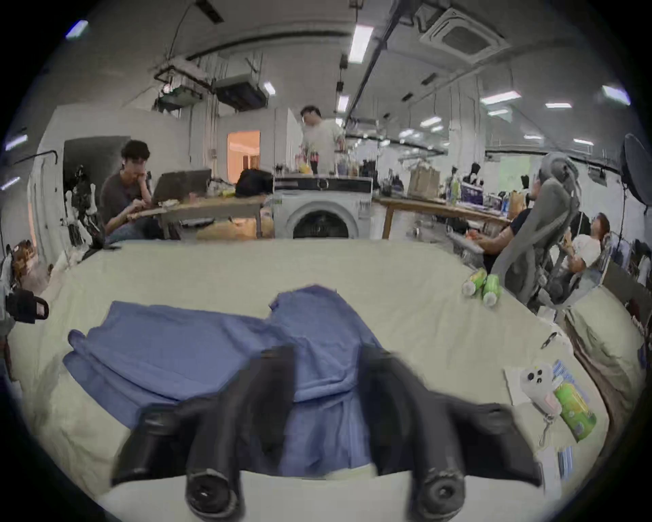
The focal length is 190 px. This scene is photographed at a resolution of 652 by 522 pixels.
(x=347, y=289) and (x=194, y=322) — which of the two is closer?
(x=194, y=322)

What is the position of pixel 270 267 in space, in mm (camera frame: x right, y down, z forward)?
(-171, 21, 574)

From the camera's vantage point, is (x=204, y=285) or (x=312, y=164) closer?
(x=204, y=285)

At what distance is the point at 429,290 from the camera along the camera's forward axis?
0.47 metres

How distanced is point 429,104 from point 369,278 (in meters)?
8.06

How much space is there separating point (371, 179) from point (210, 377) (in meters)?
1.15

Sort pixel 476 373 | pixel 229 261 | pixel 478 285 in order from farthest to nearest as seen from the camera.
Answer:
pixel 229 261
pixel 478 285
pixel 476 373

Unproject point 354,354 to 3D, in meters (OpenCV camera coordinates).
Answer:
(0.045, 0.146, 0.279)

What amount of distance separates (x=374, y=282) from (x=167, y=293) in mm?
563

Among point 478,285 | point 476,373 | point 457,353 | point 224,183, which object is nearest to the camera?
point 476,373

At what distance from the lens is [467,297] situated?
434 mm

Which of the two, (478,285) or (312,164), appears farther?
(312,164)

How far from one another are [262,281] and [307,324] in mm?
235

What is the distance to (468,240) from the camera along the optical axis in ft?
2.49

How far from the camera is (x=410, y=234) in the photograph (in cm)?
312.9

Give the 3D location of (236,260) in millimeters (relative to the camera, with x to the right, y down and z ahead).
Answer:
(-307, -2, 615)

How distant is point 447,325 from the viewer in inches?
13.51

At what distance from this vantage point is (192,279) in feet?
1.57

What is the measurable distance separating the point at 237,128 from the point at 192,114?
5.157 feet

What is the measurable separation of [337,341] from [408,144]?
8.41 metres

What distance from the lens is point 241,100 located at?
12.086ft

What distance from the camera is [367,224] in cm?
115.5

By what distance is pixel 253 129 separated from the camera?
4737 millimetres
